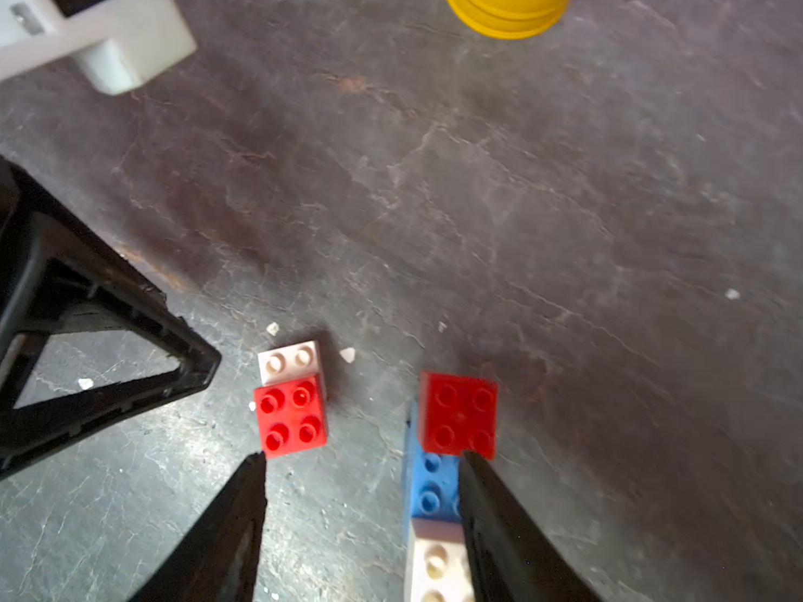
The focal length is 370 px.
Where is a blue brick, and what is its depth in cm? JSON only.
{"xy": [431, 472], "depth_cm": 17.3}
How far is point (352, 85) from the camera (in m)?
0.250
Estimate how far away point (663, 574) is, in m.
0.203
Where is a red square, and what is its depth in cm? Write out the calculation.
Position in the image: (456, 399)
Endpoints: (419, 411), (495, 420)
Size in the image = √((495 - 419)² + (420 - 411)²) = 77 px
True size ≈ 3.4 cm
Depth = focal length · true size / size in the image = 370 · 3.4 / 77 = 16.3 cm
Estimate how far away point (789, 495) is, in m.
0.209
